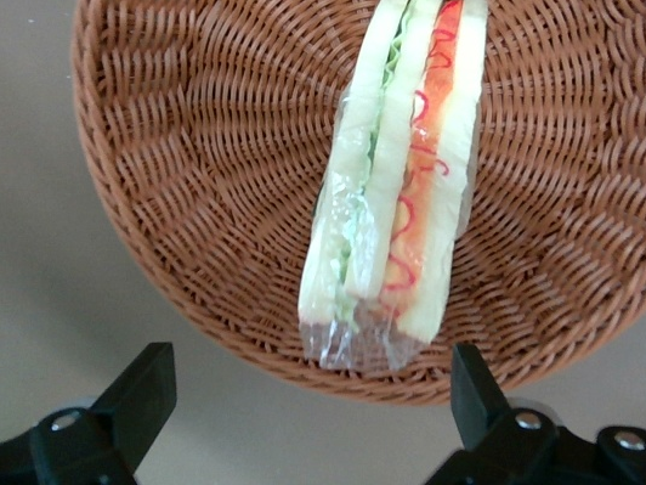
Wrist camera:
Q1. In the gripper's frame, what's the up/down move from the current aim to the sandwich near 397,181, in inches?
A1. 2.3 up

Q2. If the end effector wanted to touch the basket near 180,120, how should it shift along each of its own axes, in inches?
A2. 3.2 left, 3.1 up and 4.4 forward

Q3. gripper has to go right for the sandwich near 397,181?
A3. Yes.

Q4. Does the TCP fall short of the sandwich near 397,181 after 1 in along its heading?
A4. No.

